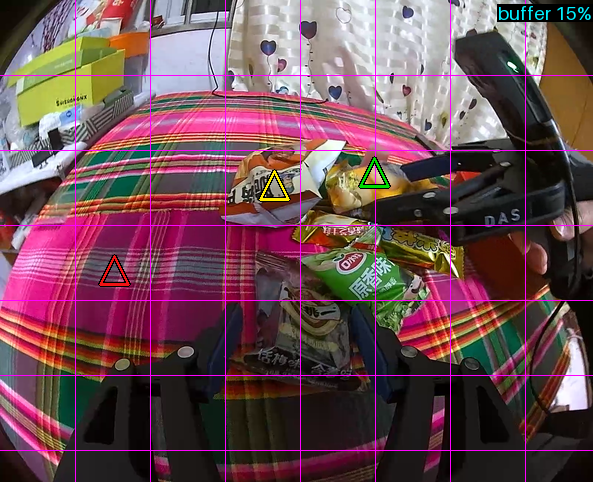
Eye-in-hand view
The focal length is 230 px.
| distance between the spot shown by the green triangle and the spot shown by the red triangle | 200 millimetres |
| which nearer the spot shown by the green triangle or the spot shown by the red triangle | The spot shown by the red triangle |
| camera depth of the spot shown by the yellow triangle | 127 millimetres |
